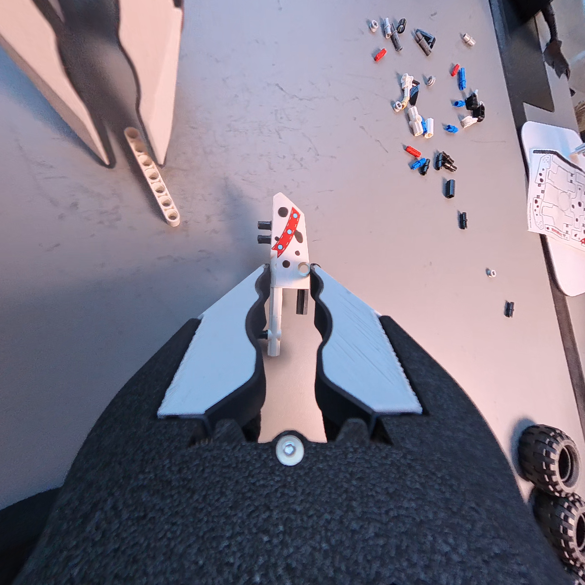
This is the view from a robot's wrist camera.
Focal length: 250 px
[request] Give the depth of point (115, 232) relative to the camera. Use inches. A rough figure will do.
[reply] 5 in.
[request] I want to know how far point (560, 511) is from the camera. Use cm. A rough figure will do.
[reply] 21 cm.
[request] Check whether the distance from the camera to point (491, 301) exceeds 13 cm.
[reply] Yes.
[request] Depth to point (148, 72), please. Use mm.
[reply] 106 mm.
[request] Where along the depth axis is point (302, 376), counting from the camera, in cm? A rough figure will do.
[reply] 16 cm.
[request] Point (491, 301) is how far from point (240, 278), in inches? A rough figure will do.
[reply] 10 in.
